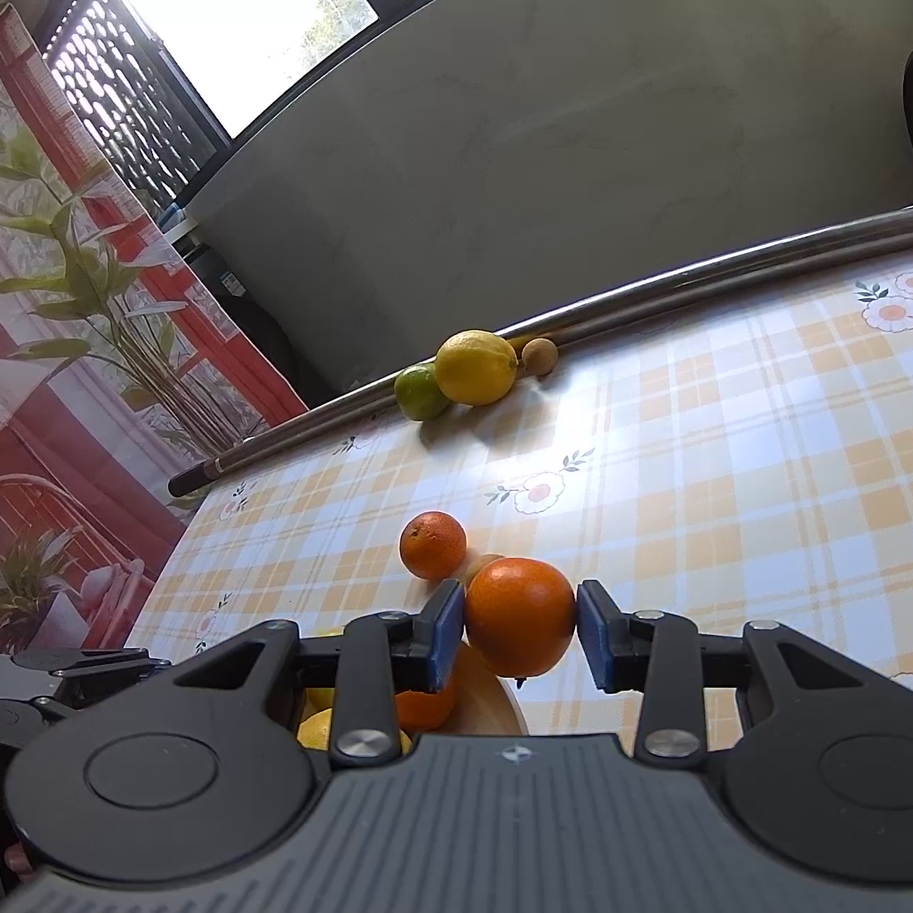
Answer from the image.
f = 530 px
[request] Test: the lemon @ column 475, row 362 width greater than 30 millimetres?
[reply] Yes
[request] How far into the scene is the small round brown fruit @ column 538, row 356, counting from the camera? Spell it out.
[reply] Three hundred seventy-five millimetres
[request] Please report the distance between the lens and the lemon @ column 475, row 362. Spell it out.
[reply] Three hundred sixty-four millimetres
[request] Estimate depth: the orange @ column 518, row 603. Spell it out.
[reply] One hundred twenty-eight millimetres
